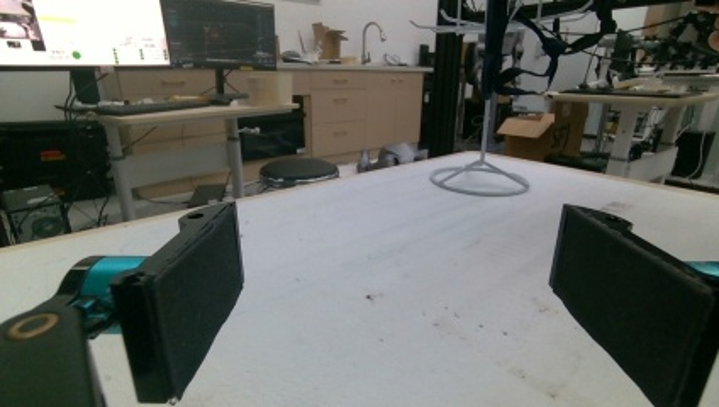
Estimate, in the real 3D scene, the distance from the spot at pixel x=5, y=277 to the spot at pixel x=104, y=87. 92.3 inches
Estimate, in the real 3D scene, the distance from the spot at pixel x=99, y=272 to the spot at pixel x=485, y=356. 7.7 inches
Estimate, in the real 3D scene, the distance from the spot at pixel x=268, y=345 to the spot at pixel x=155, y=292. 6.7 inches
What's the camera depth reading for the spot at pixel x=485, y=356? 8.0 inches
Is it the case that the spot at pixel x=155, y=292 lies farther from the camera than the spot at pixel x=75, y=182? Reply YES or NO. NO
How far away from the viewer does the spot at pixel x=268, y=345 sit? 8.3 inches
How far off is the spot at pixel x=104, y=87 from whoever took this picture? 84.1 inches
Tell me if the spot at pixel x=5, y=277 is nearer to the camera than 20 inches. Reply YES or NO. YES
